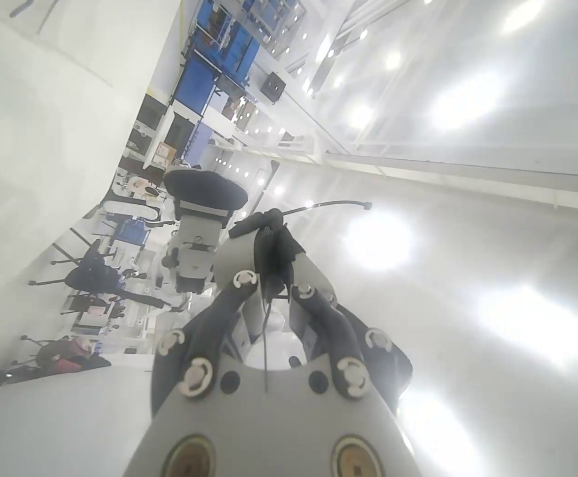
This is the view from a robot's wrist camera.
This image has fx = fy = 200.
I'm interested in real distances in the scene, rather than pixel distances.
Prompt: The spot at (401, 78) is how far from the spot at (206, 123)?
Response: around 4758 millimetres

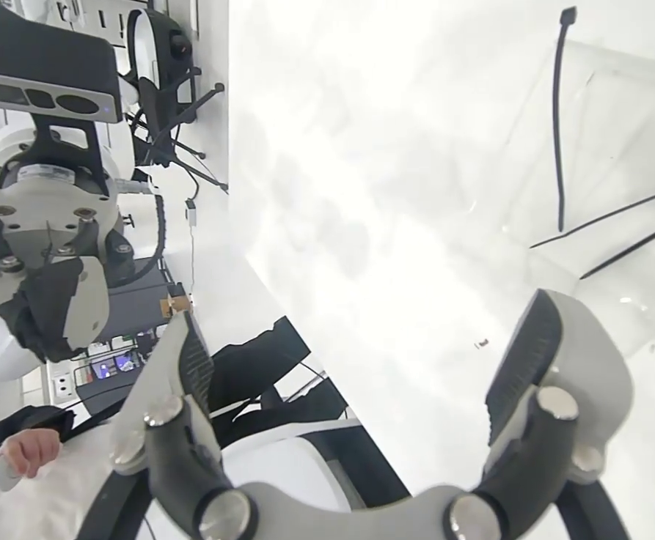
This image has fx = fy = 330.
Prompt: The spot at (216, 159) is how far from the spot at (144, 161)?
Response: around 529 millimetres

